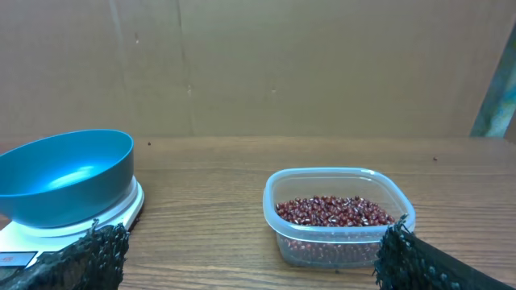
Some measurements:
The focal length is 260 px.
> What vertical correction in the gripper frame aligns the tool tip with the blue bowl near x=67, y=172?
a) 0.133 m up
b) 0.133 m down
b
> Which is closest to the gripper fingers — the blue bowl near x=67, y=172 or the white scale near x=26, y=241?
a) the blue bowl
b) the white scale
b
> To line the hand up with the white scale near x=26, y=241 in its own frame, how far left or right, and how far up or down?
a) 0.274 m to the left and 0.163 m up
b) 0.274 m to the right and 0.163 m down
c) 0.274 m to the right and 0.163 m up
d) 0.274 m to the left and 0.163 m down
d
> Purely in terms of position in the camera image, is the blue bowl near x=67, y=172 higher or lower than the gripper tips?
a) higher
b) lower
a
